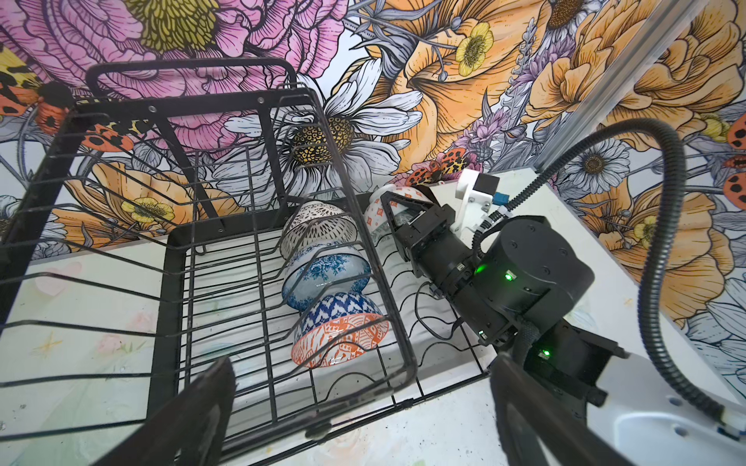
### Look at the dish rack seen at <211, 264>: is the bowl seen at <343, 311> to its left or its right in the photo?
right

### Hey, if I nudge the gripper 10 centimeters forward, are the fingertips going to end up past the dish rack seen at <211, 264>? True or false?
false

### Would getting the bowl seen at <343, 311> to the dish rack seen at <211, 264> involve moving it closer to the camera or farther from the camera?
farther

